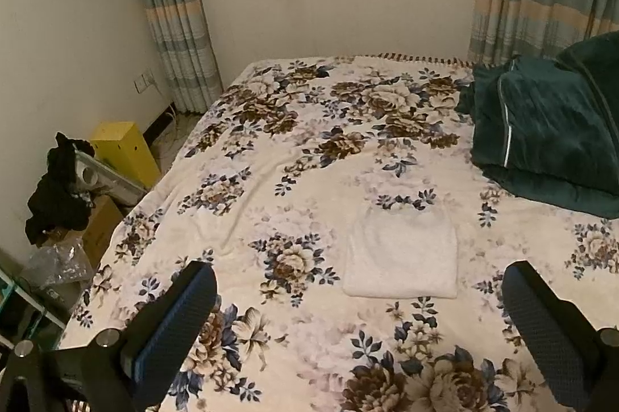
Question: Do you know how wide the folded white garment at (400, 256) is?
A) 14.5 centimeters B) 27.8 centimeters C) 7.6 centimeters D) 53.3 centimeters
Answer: B

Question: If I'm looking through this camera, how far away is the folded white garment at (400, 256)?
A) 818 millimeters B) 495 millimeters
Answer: A

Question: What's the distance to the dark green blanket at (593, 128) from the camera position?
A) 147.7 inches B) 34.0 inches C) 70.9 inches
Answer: B

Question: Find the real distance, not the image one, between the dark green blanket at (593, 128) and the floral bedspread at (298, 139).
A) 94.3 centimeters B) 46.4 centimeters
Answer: A

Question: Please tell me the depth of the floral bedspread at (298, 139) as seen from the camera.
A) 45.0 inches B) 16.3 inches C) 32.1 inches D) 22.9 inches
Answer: A

